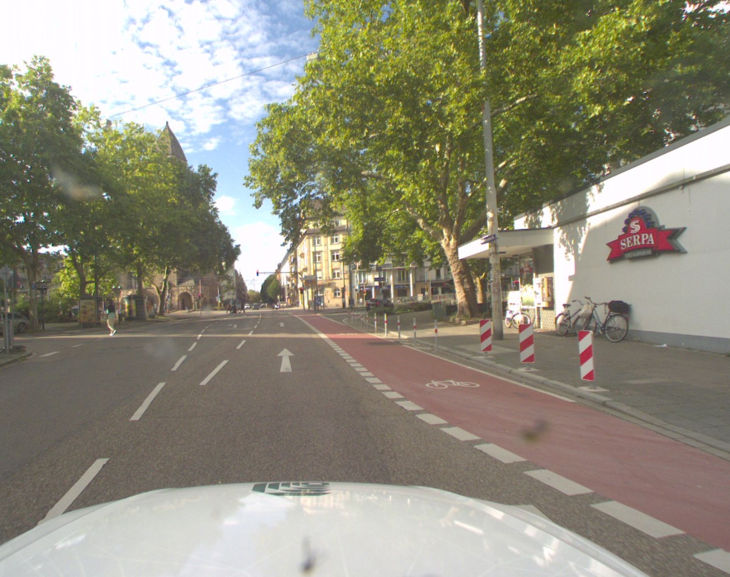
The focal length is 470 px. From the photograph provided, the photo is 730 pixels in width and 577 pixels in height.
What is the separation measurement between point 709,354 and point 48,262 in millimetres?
45682

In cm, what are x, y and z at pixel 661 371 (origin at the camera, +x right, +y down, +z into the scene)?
(492, 142, 904)

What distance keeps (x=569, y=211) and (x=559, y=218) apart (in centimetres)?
61

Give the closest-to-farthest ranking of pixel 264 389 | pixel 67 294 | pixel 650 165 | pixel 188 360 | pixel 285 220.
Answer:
pixel 264 389 < pixel 188 360 < pixel 650 165 < pixel 285 220 < pixel 67 294

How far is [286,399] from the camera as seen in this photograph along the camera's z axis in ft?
23.2

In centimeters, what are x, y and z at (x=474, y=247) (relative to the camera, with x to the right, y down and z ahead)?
(400, -155, 1944)

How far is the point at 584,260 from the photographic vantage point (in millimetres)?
15636

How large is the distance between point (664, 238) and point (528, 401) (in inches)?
274

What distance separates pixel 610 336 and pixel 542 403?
716 centimetres

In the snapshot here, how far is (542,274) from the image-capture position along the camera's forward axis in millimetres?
18459

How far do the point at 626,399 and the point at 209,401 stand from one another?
5968 millimetres

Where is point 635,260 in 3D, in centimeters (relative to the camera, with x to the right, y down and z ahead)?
(656, -67, 1324)

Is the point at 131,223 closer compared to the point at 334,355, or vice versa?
the point at 334,355

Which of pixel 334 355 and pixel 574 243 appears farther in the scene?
pixel 574 243

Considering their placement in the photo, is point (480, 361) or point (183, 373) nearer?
point (183, 373)

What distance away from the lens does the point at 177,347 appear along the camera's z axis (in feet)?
49.7

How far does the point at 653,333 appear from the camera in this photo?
12659mm

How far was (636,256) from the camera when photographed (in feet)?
42.7

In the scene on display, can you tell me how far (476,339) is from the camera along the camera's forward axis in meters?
11.5

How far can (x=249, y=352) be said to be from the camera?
13.6 metres

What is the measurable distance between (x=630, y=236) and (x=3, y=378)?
50.4 feet

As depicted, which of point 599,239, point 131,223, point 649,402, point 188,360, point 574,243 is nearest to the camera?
point 649,402

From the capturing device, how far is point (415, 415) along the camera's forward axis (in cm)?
622
